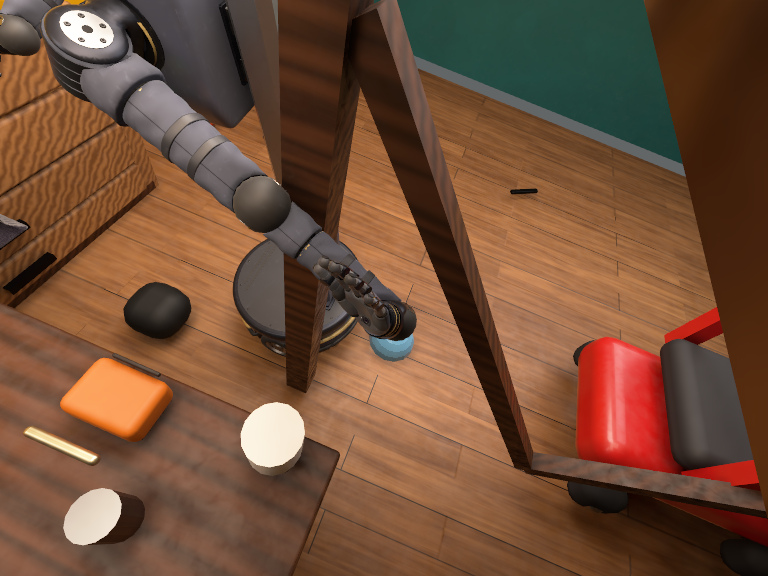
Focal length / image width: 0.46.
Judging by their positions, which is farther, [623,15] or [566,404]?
[623,15]

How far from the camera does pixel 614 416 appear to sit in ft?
4.365

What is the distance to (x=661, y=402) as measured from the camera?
4.571 ft

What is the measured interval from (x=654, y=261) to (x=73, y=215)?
130.45 inches

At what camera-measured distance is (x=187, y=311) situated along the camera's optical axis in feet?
5.112

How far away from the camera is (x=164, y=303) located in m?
1.480

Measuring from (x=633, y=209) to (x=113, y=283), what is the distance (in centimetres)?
337.2

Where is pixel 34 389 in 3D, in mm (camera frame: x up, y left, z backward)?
(-196, 673, -717)

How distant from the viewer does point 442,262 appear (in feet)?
2.294

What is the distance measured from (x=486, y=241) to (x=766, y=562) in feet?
5.779

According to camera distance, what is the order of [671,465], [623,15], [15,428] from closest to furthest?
[15,428] < [671,465] < [623,15]

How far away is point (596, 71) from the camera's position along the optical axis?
10.140 ft

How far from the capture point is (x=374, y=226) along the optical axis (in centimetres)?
218.3

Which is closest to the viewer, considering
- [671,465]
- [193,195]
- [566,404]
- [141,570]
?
[141,570]

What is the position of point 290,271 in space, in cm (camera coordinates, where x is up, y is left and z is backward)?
(3.9, 22.4, -89.0)

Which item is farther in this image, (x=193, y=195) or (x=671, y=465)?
(x=193, y=195)

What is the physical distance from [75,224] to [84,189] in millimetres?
159

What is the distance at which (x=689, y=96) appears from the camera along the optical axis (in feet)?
0.183

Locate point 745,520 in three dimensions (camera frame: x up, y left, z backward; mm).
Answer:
(-783, -1218, -1255)

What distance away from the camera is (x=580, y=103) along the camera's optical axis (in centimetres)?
330.6

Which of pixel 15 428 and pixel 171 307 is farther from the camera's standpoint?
pixel 171 307

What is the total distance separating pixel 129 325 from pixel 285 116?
52.16 inches

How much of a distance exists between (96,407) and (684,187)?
161.85 inches
